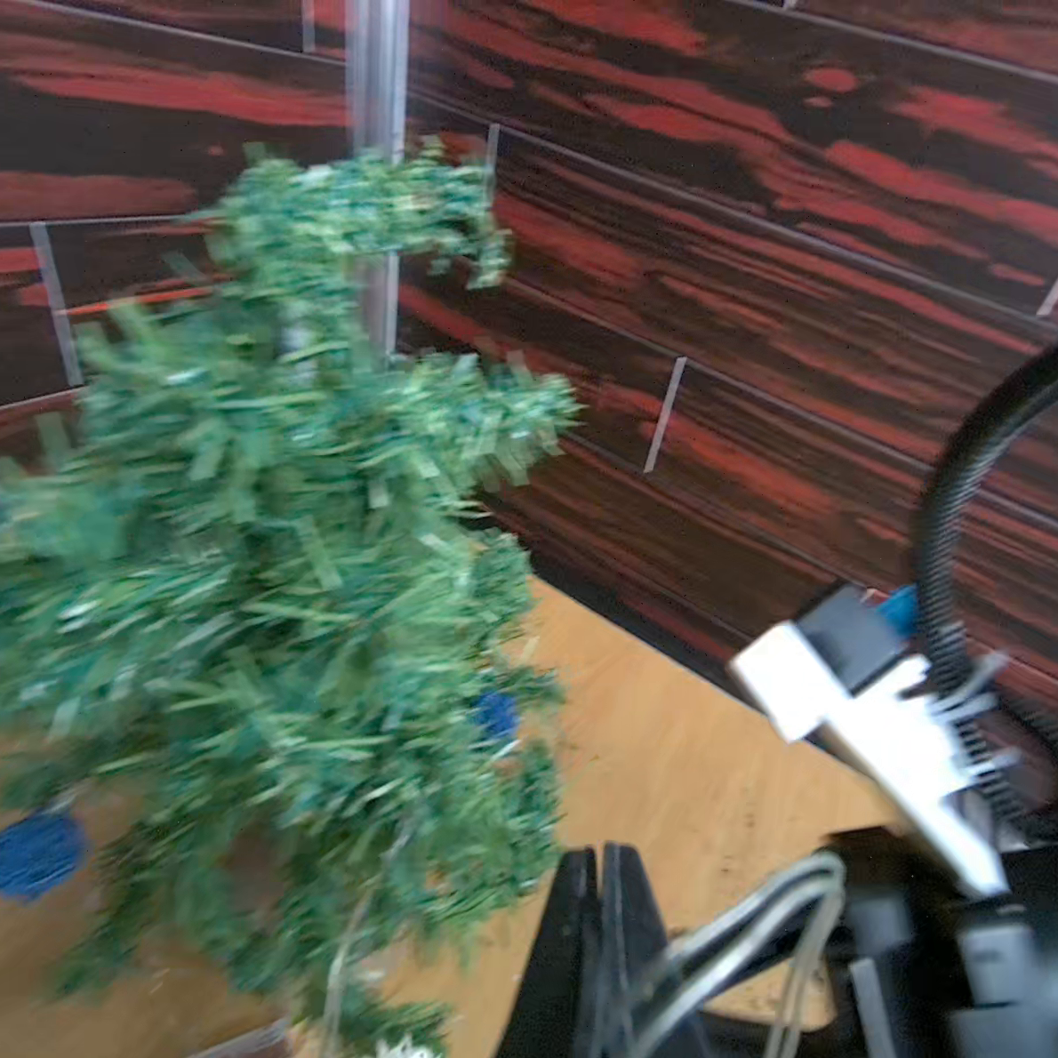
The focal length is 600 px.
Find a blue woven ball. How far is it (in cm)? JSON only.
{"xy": [31, 853], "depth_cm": 22.8}
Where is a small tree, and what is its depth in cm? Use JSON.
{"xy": [227, 605], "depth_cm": 19.1}
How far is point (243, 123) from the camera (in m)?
0.477
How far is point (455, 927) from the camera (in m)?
0.262
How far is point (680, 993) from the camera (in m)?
0.065
